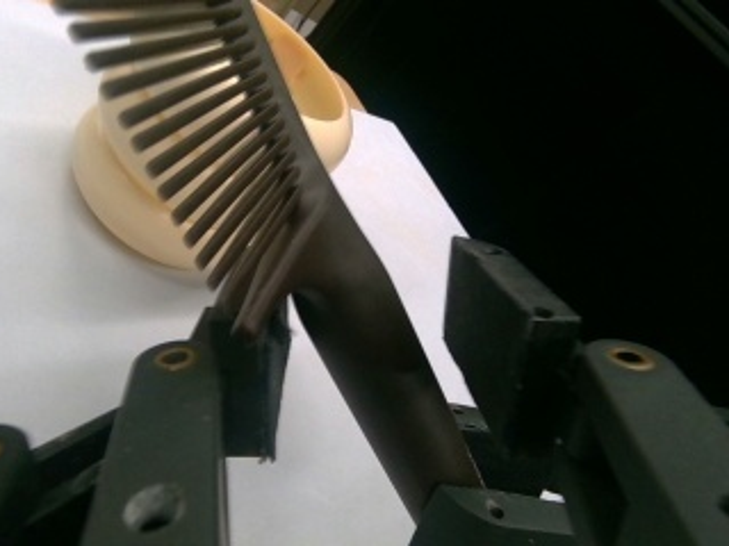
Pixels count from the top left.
(1) The spot at pixel (349, 424) and the spot at pixel (584, 481): which one is nearer to the camera?
Solution: spot at pixel (584, 481)
(2) distance camera the spot at pixel (76, 444)
Give it in centimetres.
Solution: 6.8
(3) Tell me the depth offset from the spot at pixel (281, 235) to the spot at pixel (402, 419). Give it in centimetres.
Solution: 2.1
(4) How far away does the spot at pixel (609, 424) sit from the point where this was shot, in centimetres?
Solution: 6.7
